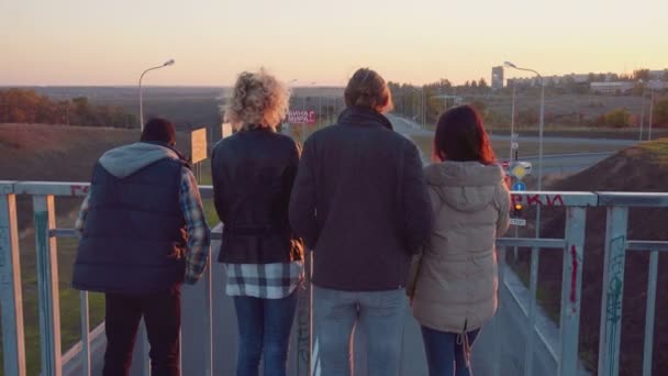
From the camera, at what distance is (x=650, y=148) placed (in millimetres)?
29531

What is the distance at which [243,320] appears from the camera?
3.14 m

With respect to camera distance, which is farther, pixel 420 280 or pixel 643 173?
pixel 643 173

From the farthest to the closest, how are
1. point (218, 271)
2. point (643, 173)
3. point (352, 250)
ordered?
1. point (643, 173)
2. point (218, 271)
3. point (352, 250)

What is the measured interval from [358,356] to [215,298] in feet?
18.4

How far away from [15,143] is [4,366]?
47.5 m

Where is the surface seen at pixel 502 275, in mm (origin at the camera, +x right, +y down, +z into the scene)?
(808, 418, 3154)

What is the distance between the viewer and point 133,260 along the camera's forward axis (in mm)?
2932

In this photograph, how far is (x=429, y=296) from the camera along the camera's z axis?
9.55 ft

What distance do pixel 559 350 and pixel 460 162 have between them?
1.15 metres

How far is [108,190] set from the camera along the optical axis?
295 cm

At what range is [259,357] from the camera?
3.22 meters

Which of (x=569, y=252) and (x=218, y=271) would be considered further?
(x=218, y=271)

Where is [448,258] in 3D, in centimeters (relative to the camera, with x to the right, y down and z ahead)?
(50, 31, 285)

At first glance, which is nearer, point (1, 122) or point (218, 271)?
point (218, 271)

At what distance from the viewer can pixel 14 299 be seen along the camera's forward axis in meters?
3.44

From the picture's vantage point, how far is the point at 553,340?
11461 millimetres

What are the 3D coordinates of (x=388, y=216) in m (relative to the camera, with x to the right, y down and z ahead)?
(0.23, 0.12, 2.74)

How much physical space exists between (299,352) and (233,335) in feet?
34.4

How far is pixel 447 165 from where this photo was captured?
281 cm

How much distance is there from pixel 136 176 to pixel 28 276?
14.1 meters

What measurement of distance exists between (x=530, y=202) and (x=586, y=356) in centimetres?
1067

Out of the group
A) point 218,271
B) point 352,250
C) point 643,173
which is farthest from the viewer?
point 643,173
